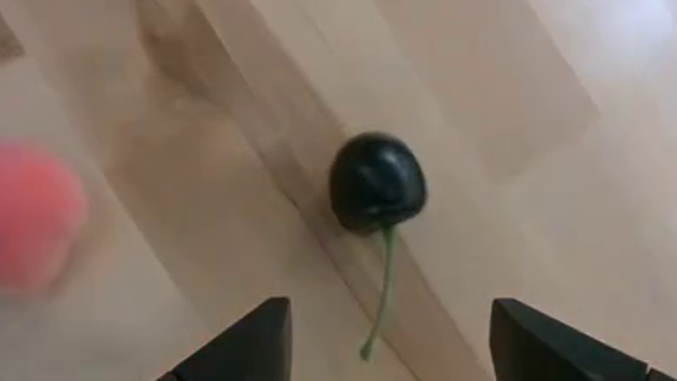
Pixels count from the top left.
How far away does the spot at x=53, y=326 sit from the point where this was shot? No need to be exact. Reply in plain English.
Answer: Depth: 134 mm.
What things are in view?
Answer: A dark cherry with a green stem, a blurry pinkish-red rounded object, a light wooden surface and two black gripper fingers.
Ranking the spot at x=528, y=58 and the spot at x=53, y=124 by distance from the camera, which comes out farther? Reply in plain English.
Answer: the spot at x=528, y=58
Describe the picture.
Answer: A dark, shiny cherry with a green stem lies on a light wooden surface between two black gripper fingers, with a blurry pinkish-red rounded object at the left edge.
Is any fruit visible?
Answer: Yes, there is a dark cherry-like fruit in view.
